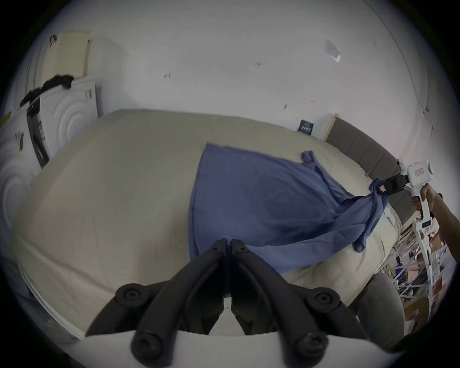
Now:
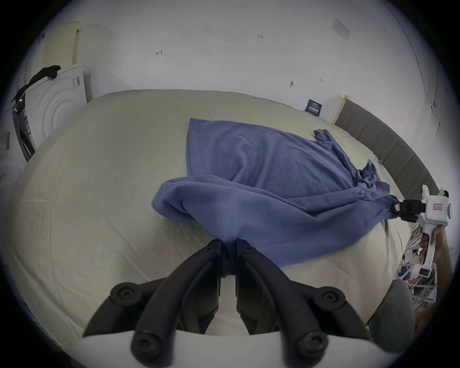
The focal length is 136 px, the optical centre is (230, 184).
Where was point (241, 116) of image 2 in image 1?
[242, 144]
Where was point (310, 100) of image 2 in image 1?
[302, 121]
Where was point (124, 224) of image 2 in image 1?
[170, 224]
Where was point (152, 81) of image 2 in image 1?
[160, 102]
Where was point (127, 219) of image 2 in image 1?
[171, 221]
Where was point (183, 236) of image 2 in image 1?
[211, 230]
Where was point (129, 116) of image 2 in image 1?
[150, 139]
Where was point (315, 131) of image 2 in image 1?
[302, 154]
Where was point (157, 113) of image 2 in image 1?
[174, 139]
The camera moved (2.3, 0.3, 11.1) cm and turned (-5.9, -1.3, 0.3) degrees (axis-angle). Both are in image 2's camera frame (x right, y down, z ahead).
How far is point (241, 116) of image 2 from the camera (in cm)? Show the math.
In image 1: (242, 144)
Lens distortion: too large to triangulate
Depth by eye ~ 41.3 cm
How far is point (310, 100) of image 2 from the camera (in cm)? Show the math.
In image 1: (302, 121)
Lens distortion: too large to triangulate
Depth by eye ~ 90.2 cm
